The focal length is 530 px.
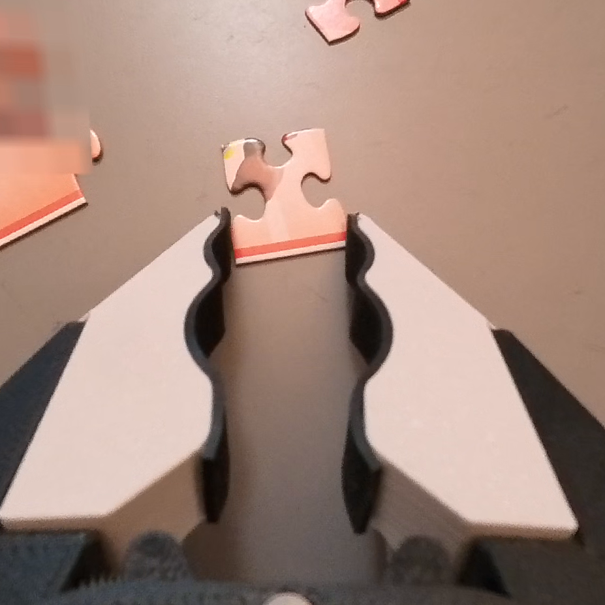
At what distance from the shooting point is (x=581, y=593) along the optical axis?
5.9cm

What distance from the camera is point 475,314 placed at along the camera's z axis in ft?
0.319

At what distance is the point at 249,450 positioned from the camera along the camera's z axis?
143 millimetres

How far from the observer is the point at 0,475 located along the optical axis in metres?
0.069

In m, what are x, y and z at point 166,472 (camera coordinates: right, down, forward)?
(-0.018, 0.022, 0.069)

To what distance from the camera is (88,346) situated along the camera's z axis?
88 mm

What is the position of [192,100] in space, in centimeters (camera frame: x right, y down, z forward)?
(-3.6, -6.5, 16.2)

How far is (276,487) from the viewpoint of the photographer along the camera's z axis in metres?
0.141

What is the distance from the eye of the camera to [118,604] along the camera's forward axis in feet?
0.175

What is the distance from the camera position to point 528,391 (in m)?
0.082

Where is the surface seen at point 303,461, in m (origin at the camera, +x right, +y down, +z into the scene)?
(0.000, 0.041, 0.143)

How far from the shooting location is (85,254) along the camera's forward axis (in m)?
0.152
